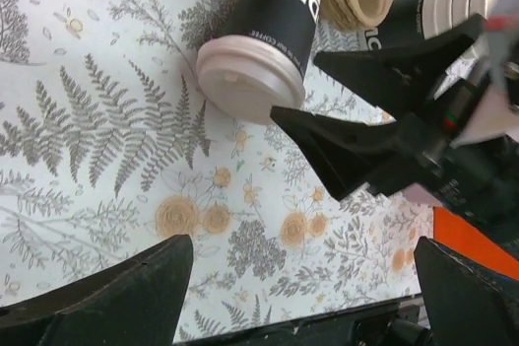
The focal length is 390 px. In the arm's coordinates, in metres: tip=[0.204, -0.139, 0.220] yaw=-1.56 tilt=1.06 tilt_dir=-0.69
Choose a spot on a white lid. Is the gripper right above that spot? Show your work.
White lid: at (246, 77)
Going straight down, the gripper lands at: (97, 195)
Gap right in the image ≈ 0.080 m
Gap up in the image ≈ 0.086 m
Image right, in the arm's axes = (cos(yaw), sin(yaw)) = (cos(-1.56), sin(-1.56)) = (0.011, -1.000)
Image up, in the arm's axes = (-sin(yaw), cos(yaw)) = (1.000, 0.011)
Move = gap right * image right + gap up * image up = 0.080 * (0.011, -1.000) + 0.086 * (1.000, 0.011) = (0.087, -0.079) m
Target = tip + move = (0.204, -0.139) + (0.087, -0.079) = (0.291, -0.218) m
Length of the move = sqrt(0.087^2 + (-0.079)^2) = 0.118 m
Lined up (within 0.02 m)? 0.118 >= 0.02, so no
